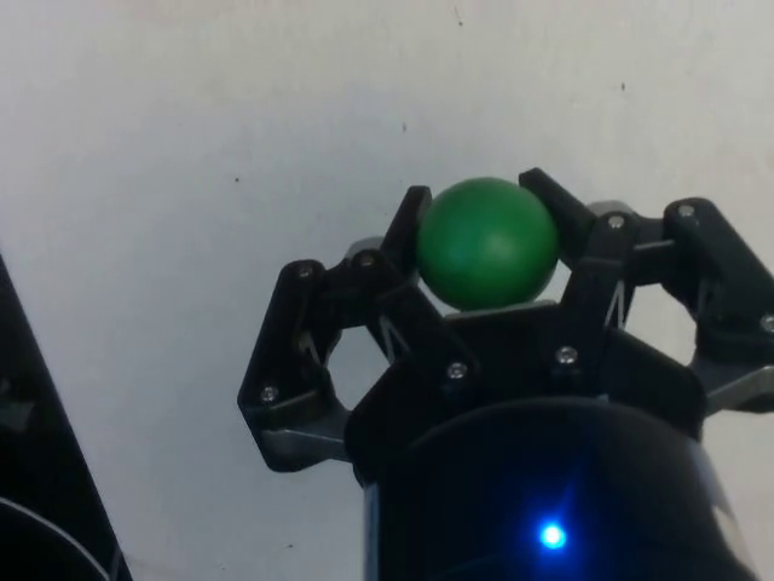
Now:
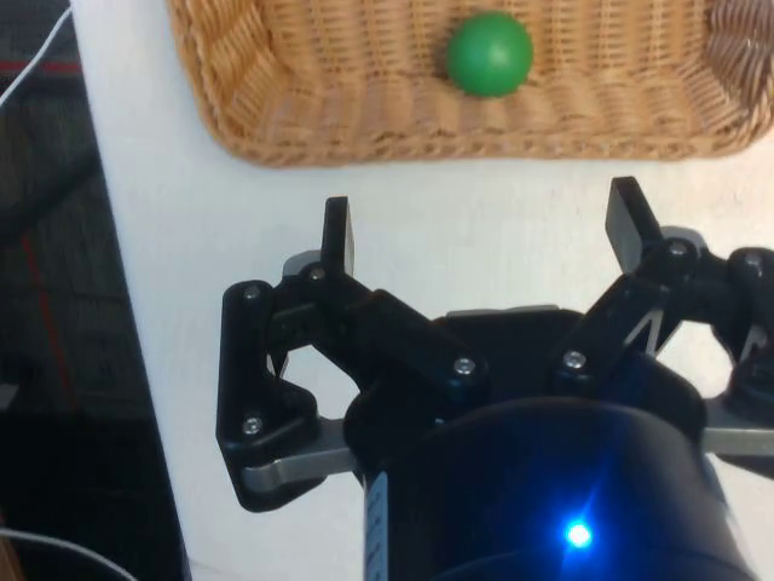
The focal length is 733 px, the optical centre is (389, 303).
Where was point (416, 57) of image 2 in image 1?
out of view
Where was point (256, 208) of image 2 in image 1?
[60, 30]
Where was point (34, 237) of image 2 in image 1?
hidden
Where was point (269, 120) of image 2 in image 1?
out of view
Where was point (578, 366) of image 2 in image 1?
moved
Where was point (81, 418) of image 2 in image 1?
hidden
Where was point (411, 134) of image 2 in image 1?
out of view
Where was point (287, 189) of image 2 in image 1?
[85, 0]
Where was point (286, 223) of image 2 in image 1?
[93, 43]
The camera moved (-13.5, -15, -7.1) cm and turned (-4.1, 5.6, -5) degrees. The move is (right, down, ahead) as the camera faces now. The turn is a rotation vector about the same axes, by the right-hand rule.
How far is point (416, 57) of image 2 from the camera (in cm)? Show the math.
In image 1: out of view, so can't triangulate
Depth ≈ 40.7 cm
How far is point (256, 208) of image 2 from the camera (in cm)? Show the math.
In image 1: (60, 30)
Lens distortion: small
Without the rotation = (60, 30) rotated by (4.1, -5.6, 5) degrees = (-13, -81)
Shift in y = -81 − 208 = -289 px
Pixels from centre = -81 − 303 = -384 px
Depth = (focal length × move down − pixels from centre × move ahead) / shift = (733 × (-15) − (-384) × (-7.1)) / (-289) = (-10995 − 2726.4) / (-289) = -13721.4 / (-289) = 47.5 cm
